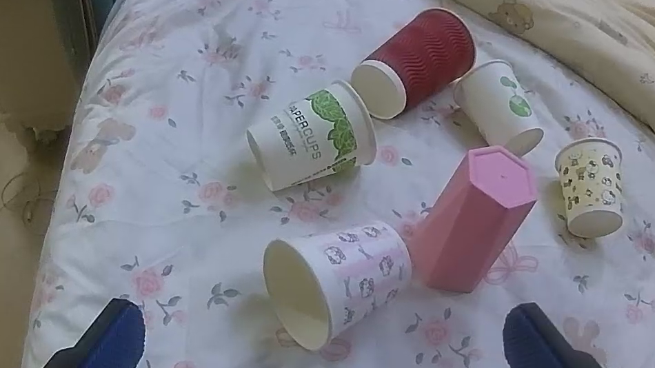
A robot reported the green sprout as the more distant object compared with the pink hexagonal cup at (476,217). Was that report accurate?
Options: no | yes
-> yes
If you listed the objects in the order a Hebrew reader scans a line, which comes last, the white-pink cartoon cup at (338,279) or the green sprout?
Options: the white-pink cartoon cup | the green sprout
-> the white-pink cartoon cup
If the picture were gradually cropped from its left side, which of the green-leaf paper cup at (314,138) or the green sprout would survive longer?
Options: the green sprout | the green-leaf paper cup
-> the green sprout
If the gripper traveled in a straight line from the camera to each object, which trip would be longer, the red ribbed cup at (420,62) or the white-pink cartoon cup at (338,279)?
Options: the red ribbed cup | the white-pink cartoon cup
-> the red ribbed cup
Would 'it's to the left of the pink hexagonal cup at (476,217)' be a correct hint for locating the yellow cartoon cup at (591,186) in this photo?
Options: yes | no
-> no
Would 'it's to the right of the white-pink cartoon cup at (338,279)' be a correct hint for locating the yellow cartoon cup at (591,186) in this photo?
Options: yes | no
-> yes
